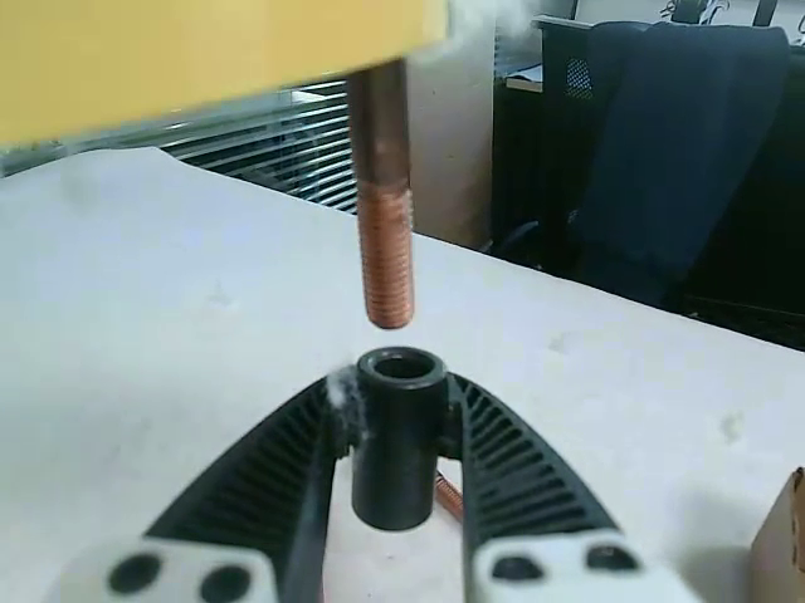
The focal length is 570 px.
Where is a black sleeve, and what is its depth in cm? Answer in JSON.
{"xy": [400, 434], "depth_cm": 11.6}
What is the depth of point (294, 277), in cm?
46.2
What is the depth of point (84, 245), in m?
0.48
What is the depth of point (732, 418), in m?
0.34
